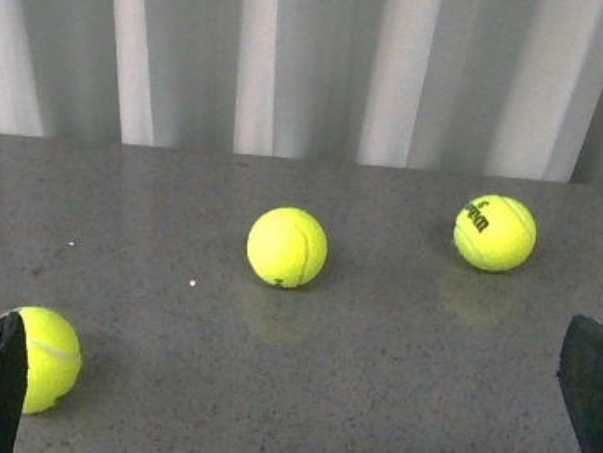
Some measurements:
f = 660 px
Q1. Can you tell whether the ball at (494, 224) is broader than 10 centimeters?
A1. No.

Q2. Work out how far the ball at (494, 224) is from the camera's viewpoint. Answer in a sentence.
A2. The ball at (494, 224) is at a depth of 56.5 centimeters.

